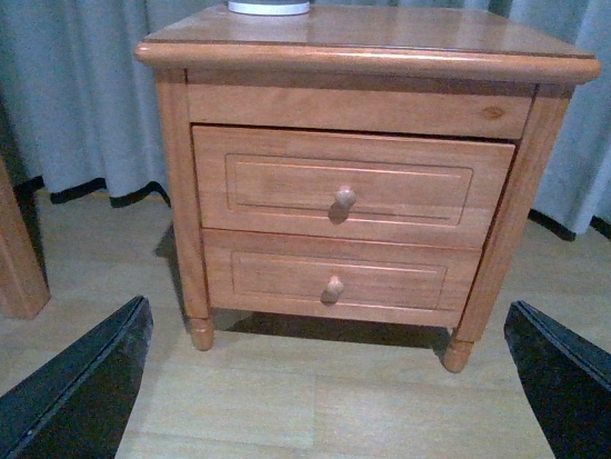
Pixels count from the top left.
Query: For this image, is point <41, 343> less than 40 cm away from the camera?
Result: No.
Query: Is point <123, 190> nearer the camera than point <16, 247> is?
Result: No.
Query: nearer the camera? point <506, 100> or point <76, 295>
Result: Point <506, 100>, it seems.
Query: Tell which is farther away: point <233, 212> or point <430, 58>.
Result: Point <233, 212>, I'd say.
